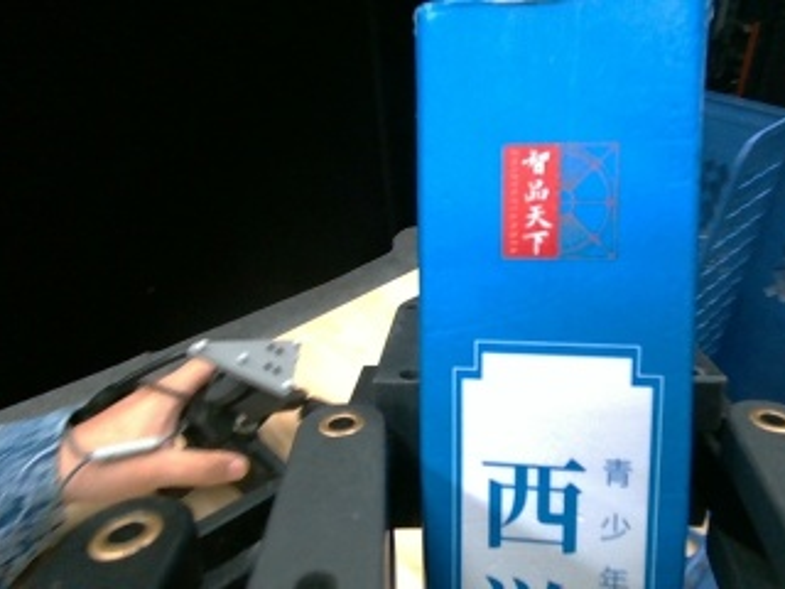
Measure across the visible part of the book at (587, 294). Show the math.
Physical size ≈ 3.4 cm
Edges: (420, 294), (693, 294)
Apparent size = 693 - 420 = 273 px
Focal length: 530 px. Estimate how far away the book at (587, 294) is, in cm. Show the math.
Depth = focal length · physical size / apparent size = 530 · 3.4 / 273 = 6.6 cm
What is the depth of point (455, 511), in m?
0.073
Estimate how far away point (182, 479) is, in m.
0.336
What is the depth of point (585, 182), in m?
0.064
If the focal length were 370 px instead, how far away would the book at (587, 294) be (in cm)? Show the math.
Depth = focal length · physical size / apparent size = 370 · 3.4 / 273 = 4.6 cm
